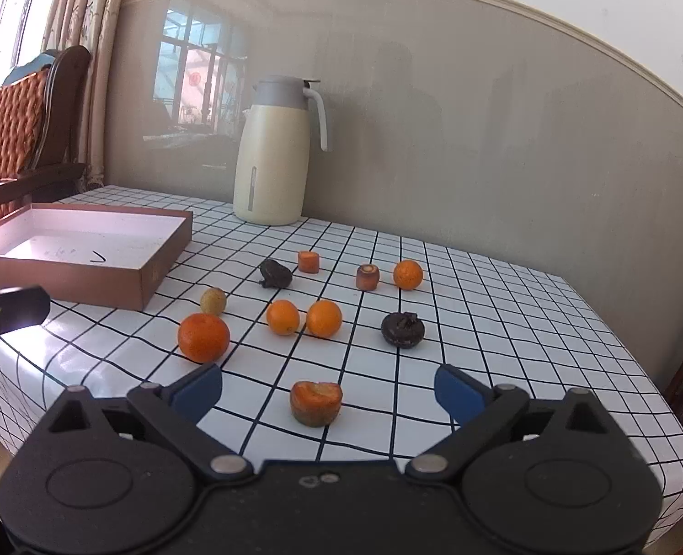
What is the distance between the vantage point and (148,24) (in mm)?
592

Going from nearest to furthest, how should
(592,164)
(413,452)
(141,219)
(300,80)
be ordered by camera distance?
(413,452)
(141,219)
(300,80)
(592,164)

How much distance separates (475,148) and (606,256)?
407 mm

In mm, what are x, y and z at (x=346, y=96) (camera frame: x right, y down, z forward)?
(13, -361, 615)

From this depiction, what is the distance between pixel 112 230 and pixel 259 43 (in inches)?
19.28

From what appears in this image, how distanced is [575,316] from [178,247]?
614mm

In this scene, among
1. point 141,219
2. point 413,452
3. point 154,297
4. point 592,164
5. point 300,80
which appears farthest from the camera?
point 592,164

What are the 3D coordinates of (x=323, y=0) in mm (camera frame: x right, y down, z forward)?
(-32, -579, 539)

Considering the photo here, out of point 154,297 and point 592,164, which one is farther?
point 592,164

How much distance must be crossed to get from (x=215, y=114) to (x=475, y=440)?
0.789 m

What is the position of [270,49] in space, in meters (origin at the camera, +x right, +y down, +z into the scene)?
(-0.145, -0.485, 0.598)

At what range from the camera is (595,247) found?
0.623 m

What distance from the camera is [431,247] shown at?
0.649 metres

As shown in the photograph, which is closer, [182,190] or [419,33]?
[419,33]

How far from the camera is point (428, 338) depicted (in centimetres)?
35.3

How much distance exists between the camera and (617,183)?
0.561 metres

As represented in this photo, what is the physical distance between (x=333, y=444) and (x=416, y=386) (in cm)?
9.9

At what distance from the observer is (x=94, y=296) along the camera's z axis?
28.4cm

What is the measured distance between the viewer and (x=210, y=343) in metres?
0.245

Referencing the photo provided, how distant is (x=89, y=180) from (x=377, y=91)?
77.5 centimetres

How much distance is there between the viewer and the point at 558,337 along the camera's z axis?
398 millimetres

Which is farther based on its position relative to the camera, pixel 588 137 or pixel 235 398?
pixel 588 137

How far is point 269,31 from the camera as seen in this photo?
1.908 feet
